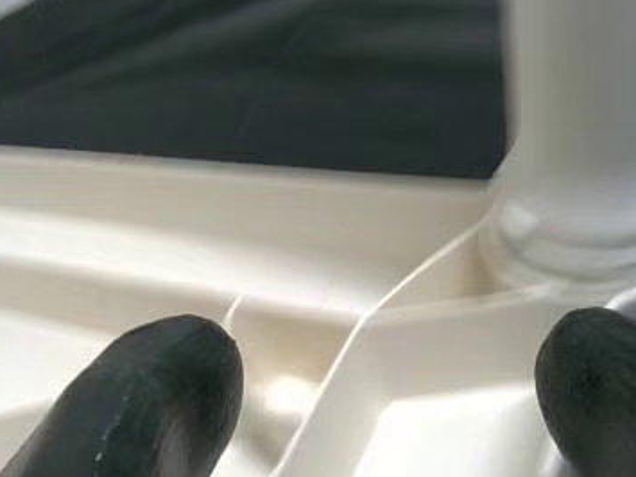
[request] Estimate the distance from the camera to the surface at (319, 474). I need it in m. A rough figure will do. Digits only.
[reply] 0.15
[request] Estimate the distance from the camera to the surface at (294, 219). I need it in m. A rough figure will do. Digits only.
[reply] 0.21
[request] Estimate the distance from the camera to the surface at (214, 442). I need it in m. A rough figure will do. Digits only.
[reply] 0.09
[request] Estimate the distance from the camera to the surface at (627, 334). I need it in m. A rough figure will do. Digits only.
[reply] 0.08
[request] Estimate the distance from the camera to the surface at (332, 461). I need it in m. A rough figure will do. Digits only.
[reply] 0.15
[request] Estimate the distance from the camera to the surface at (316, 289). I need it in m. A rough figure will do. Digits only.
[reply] 0.20
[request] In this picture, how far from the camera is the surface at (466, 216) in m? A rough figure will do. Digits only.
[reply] 0.18
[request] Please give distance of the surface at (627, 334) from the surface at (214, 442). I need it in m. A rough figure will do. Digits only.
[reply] 0.05
